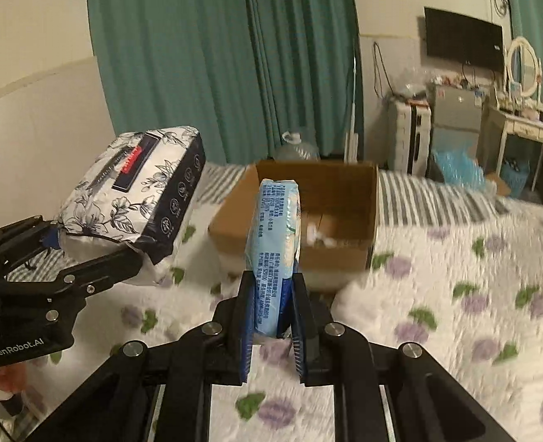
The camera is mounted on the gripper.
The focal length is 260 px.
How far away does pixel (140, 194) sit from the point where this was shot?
~15.4 cm.
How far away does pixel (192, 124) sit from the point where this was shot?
~133.2 cm.
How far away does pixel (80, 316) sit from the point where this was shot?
~34.1 cm.
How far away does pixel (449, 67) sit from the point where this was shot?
~134.1 cm.
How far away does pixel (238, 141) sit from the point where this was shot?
~182.5 cm.
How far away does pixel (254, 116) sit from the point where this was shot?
~198.6 cm.
